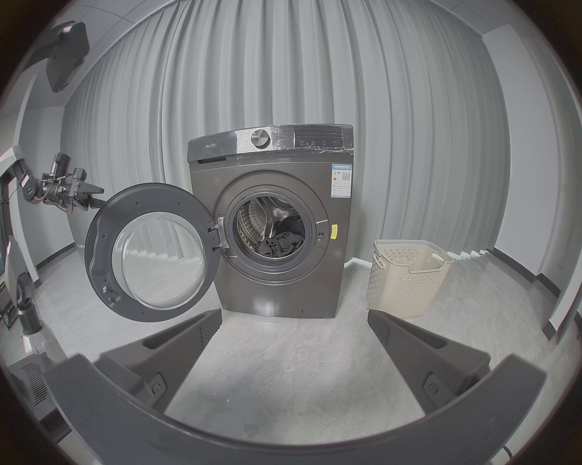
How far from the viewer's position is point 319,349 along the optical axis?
22.49 inches

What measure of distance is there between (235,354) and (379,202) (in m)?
1.24

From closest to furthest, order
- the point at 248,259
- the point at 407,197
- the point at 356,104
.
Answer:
the point at 248,259
the point at 356,104
the point at 407,197

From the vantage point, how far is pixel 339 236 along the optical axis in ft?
1.80

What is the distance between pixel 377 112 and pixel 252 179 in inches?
38.13

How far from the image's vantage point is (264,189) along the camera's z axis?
520mm

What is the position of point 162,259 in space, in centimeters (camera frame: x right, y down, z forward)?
(-125.1, 26.4, 126.6)

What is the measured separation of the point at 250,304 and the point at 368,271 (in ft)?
2.86

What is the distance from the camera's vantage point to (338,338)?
2.009 ft

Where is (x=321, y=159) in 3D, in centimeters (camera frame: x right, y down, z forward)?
(9.3, -22.8, 45.8)

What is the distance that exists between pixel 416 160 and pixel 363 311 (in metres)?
1.09

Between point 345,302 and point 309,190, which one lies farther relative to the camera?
point 345,302

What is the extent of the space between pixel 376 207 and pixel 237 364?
1.23m

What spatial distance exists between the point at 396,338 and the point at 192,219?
571mm

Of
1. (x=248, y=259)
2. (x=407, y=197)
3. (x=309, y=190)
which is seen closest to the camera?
(x=309, y=190)

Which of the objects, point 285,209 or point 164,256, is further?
point 164,256

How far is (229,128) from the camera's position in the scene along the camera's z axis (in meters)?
0.87

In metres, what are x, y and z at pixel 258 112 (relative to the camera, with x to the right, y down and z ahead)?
(-0.205, -0.747, 0.824)

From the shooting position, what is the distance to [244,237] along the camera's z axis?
69.7 centimetres

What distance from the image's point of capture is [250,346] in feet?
1.92

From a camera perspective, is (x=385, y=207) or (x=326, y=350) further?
(x=385, y=207)

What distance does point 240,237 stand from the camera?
65.5cm

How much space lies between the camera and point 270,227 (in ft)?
2.84
